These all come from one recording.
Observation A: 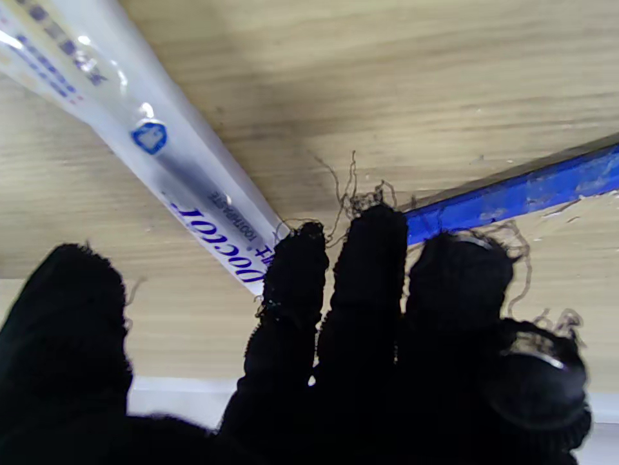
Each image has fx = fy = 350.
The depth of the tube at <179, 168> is 11.3 cm.
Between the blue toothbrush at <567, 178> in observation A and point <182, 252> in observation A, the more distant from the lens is point <182, 252> in observation A.
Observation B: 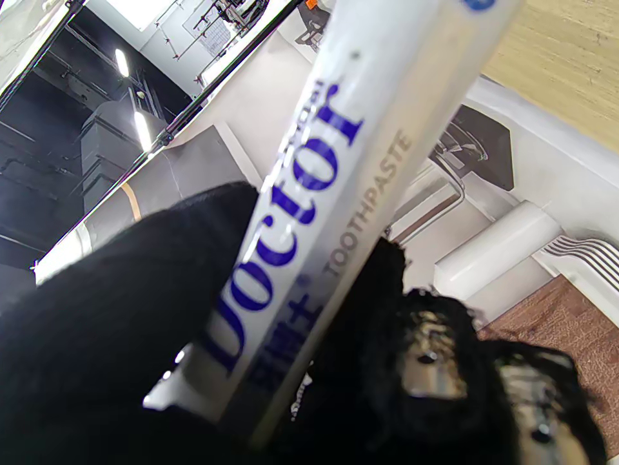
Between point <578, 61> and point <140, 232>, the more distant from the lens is point <578, 61>.
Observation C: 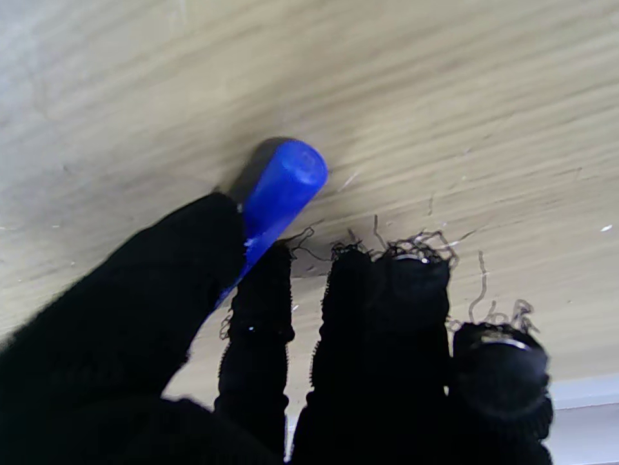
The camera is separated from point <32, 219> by 11.1 cm.
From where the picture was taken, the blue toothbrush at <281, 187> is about 8.9 cm away.
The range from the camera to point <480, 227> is 12.4 cm.
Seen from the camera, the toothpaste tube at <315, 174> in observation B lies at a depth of 6.4 cm.
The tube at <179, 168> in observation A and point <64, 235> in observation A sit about 13.2 cm from each other.
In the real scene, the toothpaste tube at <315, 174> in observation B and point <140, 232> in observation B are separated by 3.6 cm, point to point.
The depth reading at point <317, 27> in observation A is 9.7 cm.
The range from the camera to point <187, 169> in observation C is 9.6 cm.
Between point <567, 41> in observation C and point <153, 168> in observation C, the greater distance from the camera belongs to point <153, 168> in observation C.
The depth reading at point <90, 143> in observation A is 14.1 cm.
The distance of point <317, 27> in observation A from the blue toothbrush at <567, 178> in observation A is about 9.9 cm.
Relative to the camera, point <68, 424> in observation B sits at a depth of 5.0 cm.
